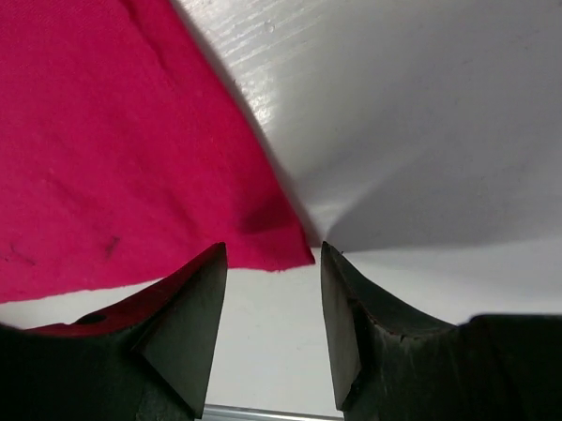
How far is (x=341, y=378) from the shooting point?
0.311ft

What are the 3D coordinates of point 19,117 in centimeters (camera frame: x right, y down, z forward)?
(-11.0, -3.9, 15.4)

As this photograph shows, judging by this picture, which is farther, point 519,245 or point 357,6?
point 519,245

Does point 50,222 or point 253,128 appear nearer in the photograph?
point 253,128

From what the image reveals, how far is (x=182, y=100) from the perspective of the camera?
0.125 m

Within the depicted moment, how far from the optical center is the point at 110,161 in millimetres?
157

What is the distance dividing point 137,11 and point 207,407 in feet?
1.157

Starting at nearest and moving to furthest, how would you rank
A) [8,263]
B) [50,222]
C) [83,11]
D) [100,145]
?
[83,11] → [100,145] → [50,222] → [8,263]

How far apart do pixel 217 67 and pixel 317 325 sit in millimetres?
141

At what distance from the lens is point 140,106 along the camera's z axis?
0.132 metres

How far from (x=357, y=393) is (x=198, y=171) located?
0.099 metres

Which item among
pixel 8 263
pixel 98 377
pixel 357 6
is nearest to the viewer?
pixel 98 377

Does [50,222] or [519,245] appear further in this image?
[50,222]

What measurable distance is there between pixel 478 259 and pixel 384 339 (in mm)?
98

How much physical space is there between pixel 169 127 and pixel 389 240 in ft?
0.305

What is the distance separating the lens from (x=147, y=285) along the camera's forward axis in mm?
220

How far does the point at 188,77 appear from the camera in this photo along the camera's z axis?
118 millimetres

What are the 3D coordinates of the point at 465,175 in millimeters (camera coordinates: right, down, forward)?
(58, -11, 114)

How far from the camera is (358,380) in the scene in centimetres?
7.3

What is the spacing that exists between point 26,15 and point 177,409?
5.11 inches

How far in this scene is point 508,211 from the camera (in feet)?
0.386

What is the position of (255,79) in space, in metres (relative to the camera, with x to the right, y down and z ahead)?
(-0.008, -0.040, 0.113)

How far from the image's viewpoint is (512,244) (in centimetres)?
12.6
